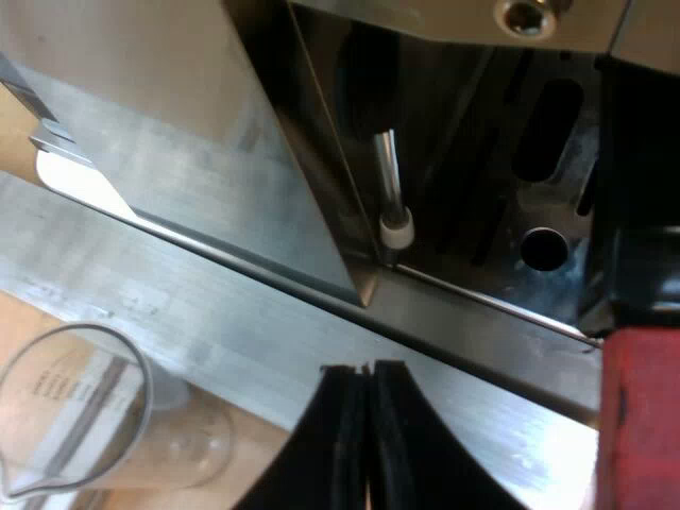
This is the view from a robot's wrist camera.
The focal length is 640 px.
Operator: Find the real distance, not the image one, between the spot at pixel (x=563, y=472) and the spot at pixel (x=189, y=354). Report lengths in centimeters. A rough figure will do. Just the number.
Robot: 15
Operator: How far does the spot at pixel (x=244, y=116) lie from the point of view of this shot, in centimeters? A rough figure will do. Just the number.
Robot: 16
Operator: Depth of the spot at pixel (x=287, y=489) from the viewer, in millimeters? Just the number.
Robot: 77
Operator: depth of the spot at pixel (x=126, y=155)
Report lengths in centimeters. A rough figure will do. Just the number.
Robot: 23
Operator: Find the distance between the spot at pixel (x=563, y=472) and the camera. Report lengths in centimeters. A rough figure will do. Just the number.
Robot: 24
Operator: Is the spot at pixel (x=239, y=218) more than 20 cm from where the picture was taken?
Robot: Yes
